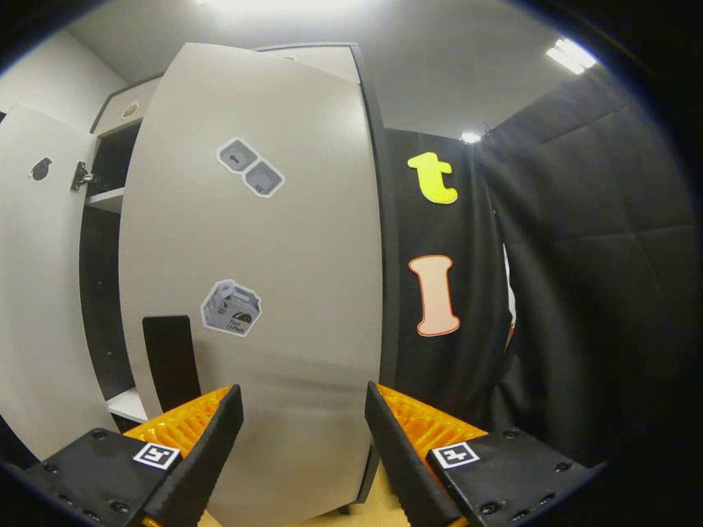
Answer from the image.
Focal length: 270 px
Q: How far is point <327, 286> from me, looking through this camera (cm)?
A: 26 cm
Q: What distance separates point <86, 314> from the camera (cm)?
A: 27 cm
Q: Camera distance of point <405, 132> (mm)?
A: 1064 mm
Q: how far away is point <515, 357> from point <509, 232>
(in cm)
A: 56 cm
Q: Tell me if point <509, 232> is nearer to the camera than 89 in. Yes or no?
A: yes
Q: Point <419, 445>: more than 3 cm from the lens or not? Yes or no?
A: yes
